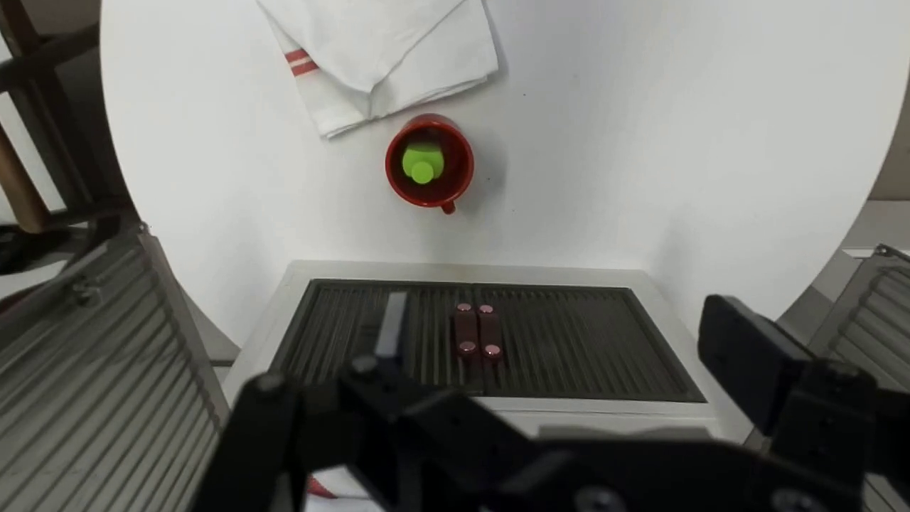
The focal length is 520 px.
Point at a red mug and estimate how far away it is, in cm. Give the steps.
Pixel: (431, 126)
Edges: (410, 202), (451, 120)
Apparent span = √((451 − 410)² + (202 − 120)²) = 92 px
True span ≈ 9.8 cm
Depth = focal length × true span ÷ apparent span = 520 × 9.8 ÷ 92 = 55.4 cm
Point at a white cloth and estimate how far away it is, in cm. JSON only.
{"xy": [450, 62], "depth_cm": 56.0}
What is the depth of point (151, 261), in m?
0.328
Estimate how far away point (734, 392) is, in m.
0.141
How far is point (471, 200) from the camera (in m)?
0.634
